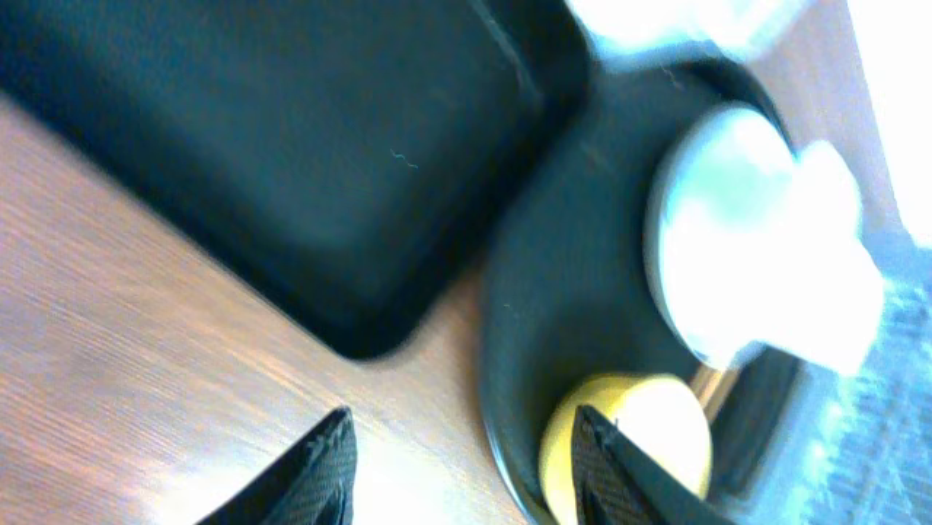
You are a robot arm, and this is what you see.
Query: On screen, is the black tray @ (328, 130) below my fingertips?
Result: no
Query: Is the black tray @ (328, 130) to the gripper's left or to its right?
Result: left
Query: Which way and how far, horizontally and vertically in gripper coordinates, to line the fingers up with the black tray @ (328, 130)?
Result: 5.9 cm left, then 3.4 cm up
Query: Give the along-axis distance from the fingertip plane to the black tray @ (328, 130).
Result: 13.7 cm
